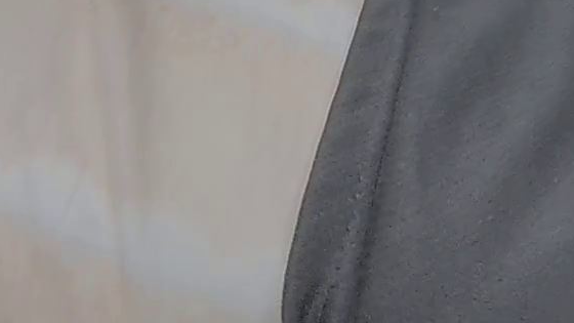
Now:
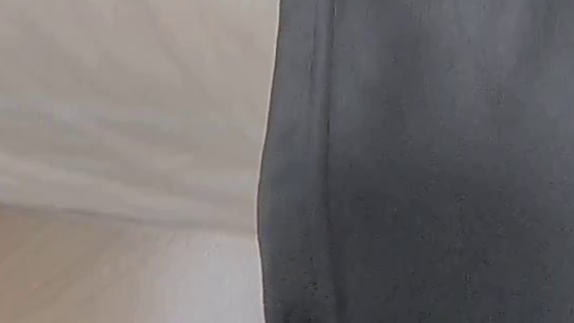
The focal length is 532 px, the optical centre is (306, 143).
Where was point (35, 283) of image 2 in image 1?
out of view
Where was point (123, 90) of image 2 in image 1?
out of view
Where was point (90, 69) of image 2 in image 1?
out of view
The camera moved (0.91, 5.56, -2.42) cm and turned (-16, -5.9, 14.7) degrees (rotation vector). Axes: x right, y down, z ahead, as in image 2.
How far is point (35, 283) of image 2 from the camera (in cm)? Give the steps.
In image 1: out of view, so can't triangulate
Depth: about 52.2 cm
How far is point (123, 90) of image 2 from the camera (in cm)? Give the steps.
In image 1: out of view, so can't triangulate
Depth: about 18.0 cm
